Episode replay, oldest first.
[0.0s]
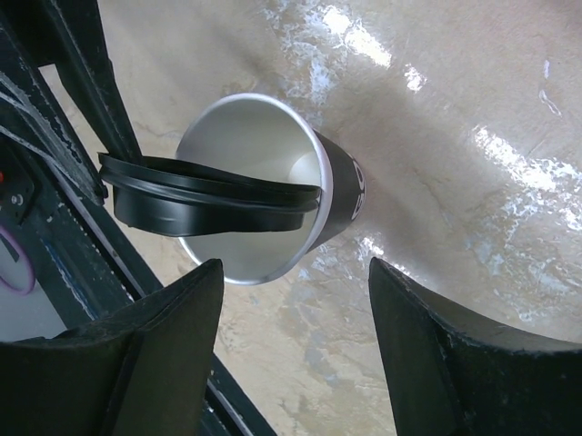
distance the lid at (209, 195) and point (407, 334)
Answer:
~7.4 centimetres
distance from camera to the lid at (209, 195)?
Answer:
~12.0 centimetres
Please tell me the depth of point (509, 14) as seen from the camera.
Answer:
~20.4 centimetres
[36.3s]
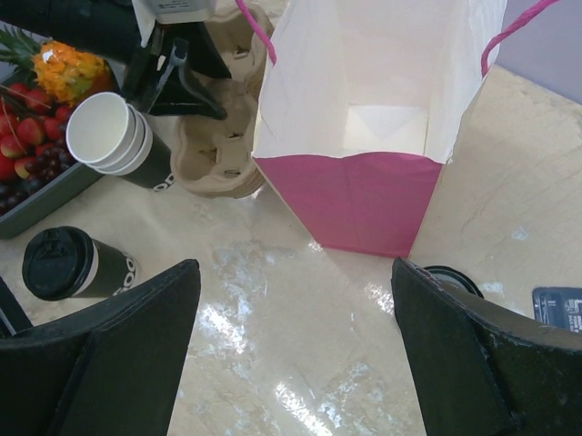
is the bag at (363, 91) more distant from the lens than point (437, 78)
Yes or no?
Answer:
Yes
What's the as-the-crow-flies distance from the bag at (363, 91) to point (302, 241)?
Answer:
~21.3 centimetres
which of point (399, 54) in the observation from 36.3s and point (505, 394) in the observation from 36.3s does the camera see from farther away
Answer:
Point (399, 54) in the observation from 36.3s
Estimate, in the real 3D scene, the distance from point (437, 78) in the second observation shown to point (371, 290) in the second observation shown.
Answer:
~25.7 centimetres
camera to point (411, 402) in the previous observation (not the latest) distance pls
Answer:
~9.2 centimetres
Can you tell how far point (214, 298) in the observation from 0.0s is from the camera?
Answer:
~13.3 centimetres
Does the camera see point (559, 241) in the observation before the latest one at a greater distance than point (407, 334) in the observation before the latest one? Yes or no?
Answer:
Yes
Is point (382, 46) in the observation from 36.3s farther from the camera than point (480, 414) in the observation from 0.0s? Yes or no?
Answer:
Yes
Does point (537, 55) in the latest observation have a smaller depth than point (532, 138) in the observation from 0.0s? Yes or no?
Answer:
No
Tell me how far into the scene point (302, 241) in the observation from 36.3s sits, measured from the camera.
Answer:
~46.6 centimetres
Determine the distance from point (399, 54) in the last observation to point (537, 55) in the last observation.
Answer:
~18.3 centimetres
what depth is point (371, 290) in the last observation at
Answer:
~42.9 centimetres
